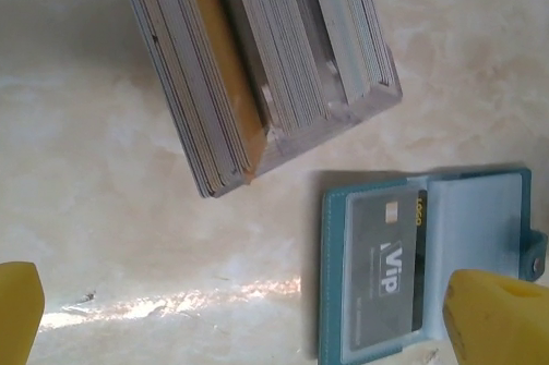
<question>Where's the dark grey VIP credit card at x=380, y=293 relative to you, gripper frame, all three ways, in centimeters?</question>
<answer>7.6 right; 11.4 down; 10.6 forward</answer>
